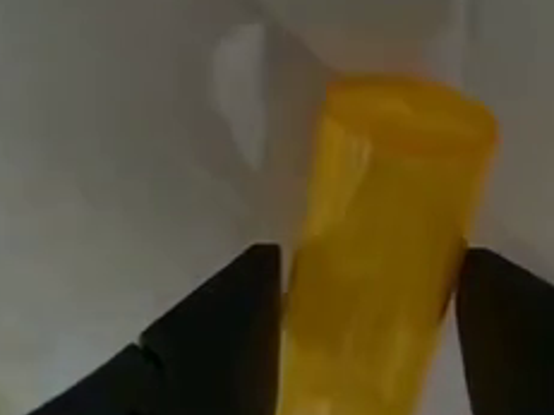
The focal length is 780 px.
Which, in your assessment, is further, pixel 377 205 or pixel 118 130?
pixel 118 130

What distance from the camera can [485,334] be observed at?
0.308ft

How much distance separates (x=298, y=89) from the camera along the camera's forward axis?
12.0 cm

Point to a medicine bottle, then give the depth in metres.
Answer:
(372, 281), 0.101 metres

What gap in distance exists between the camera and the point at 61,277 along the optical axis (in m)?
0.142

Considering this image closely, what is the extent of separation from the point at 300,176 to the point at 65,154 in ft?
0.127

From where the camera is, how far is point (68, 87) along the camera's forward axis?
0.122m

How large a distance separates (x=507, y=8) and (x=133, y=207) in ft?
0.225

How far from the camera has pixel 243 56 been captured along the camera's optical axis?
0.386 feet

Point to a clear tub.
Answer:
(22, 32)

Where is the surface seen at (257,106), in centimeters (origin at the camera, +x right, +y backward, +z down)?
(-0.3, -12.2, -1.6)

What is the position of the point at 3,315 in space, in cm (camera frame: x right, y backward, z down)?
(-5.0, -14.7, 2.0)

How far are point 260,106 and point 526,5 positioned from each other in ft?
0.141

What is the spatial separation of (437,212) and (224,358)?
0.037m

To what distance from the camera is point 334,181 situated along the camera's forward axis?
0.099 metres

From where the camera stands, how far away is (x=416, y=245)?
98 mm

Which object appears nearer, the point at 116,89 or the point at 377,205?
the point at 377,205

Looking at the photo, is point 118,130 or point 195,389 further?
point 118,130

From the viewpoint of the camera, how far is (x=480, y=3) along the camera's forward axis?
0.111 meters
